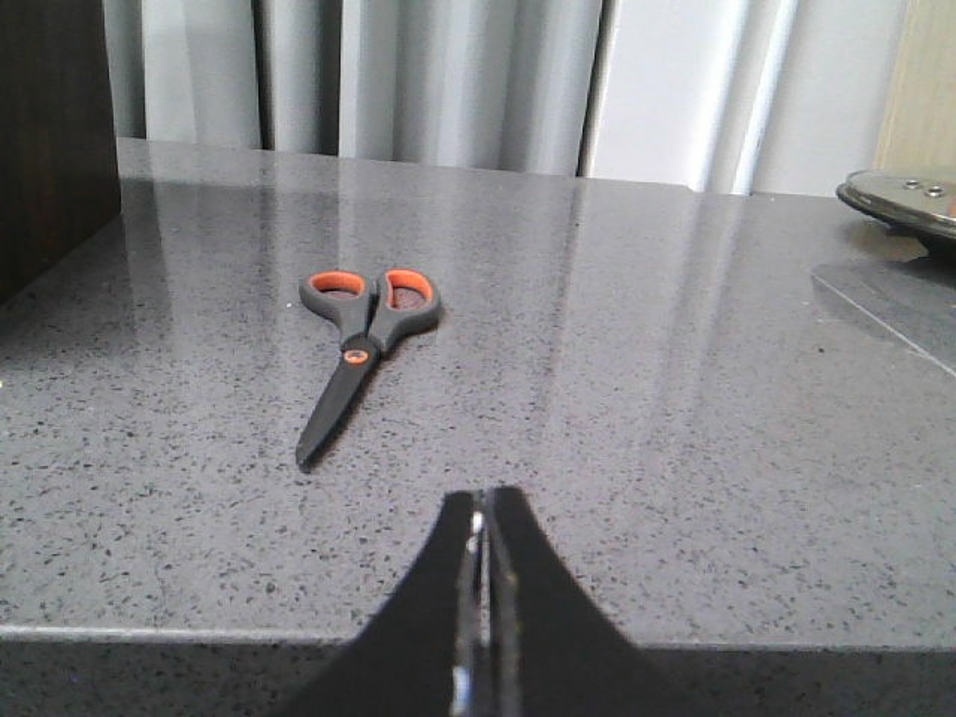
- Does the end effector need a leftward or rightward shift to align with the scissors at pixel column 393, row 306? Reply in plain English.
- Left!
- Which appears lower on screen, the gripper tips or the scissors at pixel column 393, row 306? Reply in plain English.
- The gripper tips are lower in the image.
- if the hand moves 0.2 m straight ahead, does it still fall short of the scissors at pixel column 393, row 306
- Yep
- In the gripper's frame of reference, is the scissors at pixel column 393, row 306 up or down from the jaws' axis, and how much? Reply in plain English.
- It's 0.054 m down in the gripper's frame.
